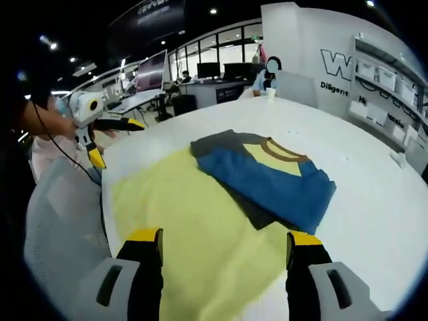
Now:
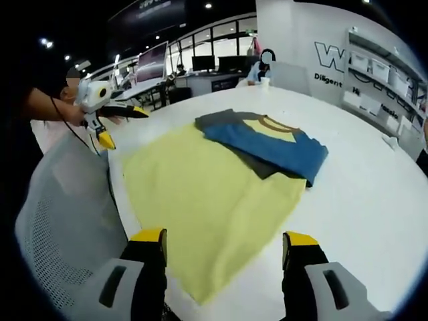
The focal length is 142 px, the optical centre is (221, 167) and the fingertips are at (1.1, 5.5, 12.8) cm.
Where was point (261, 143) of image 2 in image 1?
[261, 179]
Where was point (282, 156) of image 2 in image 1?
[283, 199]
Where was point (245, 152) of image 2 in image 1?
[241, 194]
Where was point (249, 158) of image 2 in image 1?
[245, 202]
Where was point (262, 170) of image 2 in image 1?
[258, 218]
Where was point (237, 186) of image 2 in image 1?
[228, 238]
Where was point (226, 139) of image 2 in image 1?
[222, 174]
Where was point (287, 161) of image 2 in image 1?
[288, 207]
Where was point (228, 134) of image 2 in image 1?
[225, 166]
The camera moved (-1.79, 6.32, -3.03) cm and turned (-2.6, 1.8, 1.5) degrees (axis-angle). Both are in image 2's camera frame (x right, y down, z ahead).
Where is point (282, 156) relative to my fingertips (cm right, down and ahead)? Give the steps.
In image 1: (283, 199)
Lens distortion: too large to triangulate
Depth ≈ 25.4 cm
Right of the camera ≈ 11.7 cm
Down from the camera ≈ -2.0 cm
From the fingertips = (right, down, depth) - fingertips = (11.7, -2.0, 25.4) - (1.1, 5.5, 12.8) = (10.6, -7.5, 12.6) cm
Is that point where the fingertips would close? no
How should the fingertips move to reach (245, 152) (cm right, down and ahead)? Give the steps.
In image 1: (241, 194)
Lens distortion: small
Without the rotation = (241, 194) rotated by (2.6, -1.8, -1.5) degrees = (237, 187)
Disparity in y = 187 - 152 = 35 px
Pixels from centre = 187 - 167 = 20 px
Depth = (focal length × move down - pixels from centre × move ahead) / disparity = (142 × 6.32 - 20 × (-3.03)) / 35 = (897.44 - (-60.6)) / 35 = 958.04 / 35 = 27.4 cm
Right of the camera = (x - centre x) × depth / focal length = (245 - 221) × 27.4 / 142 = 4.6 cm
Down from the camera = (y - centre y) × depth / focal length = (152 - 167) × 27.4 / 142 = -2.9 cm
From the fingertips = (right, down, depth) - fingertips = (4.6, -2.9, 27.4) - (1.1, 5.5, 12.8) = (3.5, -8.4, 14.6) cm
Is that point where the fingertips would close? no
